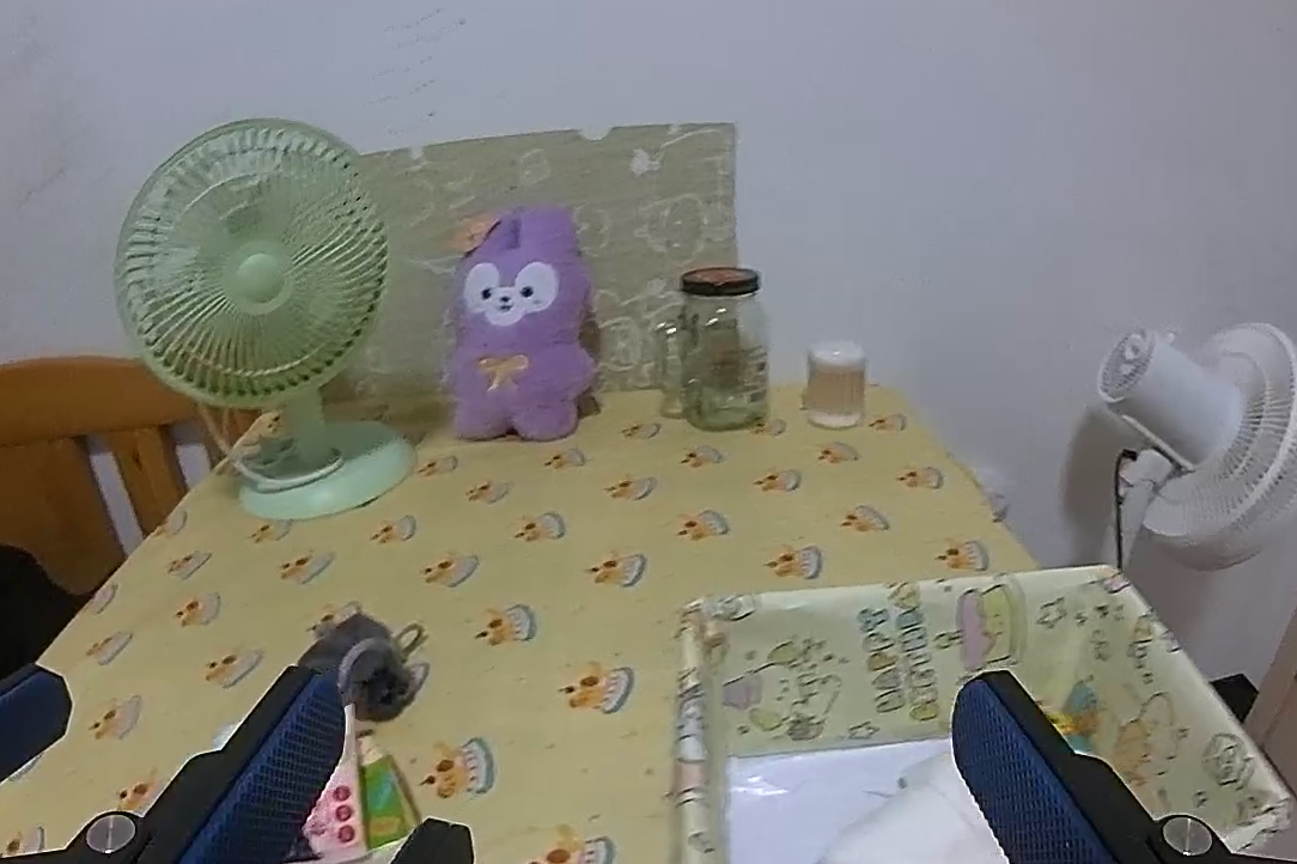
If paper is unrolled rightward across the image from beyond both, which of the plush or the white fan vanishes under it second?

the white fan

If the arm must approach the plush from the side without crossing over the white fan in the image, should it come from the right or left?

left

